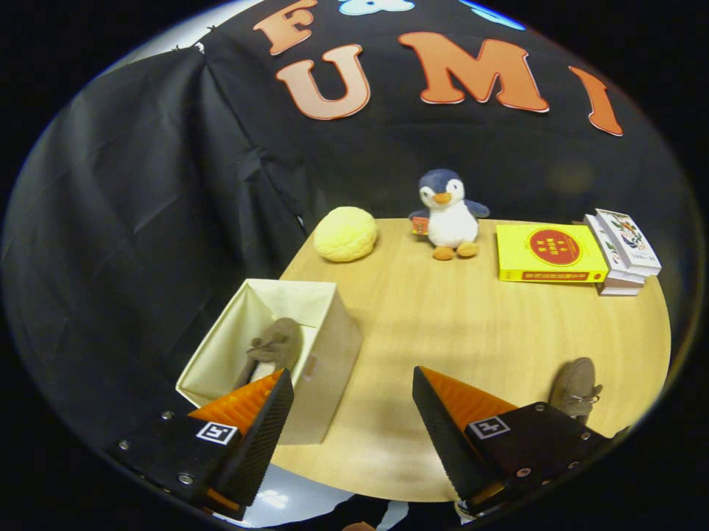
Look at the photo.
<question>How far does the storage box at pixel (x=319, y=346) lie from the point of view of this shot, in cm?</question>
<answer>28.6 cm.</answer>
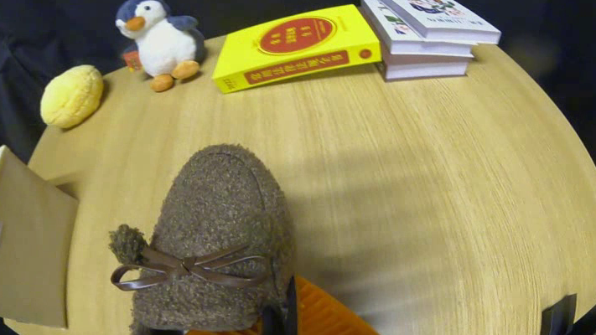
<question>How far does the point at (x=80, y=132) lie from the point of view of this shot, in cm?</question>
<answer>46.2 cm.</answer>
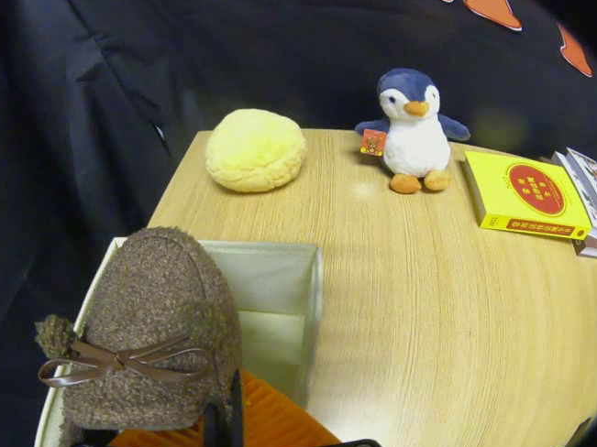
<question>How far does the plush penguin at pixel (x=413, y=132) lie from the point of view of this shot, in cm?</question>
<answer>44.8 cm.</answer>
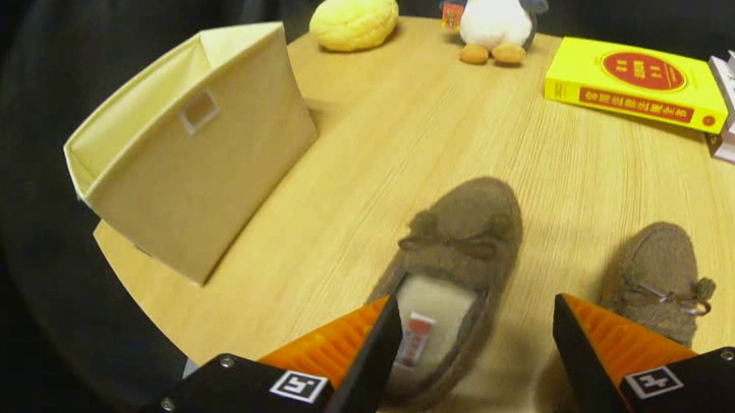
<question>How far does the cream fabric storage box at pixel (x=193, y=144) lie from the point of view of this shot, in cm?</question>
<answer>26.4 cm.</answer>
